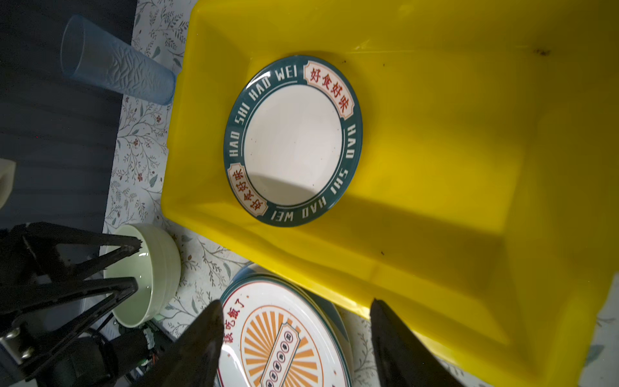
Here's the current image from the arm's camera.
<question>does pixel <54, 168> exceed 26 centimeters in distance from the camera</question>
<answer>Yes</answer>
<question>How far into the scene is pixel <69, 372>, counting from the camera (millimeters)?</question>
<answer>317 millimeters</answer>
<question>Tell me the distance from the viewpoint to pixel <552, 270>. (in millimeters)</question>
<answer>127 millimeters</answer>
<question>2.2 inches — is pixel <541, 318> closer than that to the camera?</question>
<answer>No</answer>
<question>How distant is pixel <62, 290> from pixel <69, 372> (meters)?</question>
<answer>0.293 meters</answer>
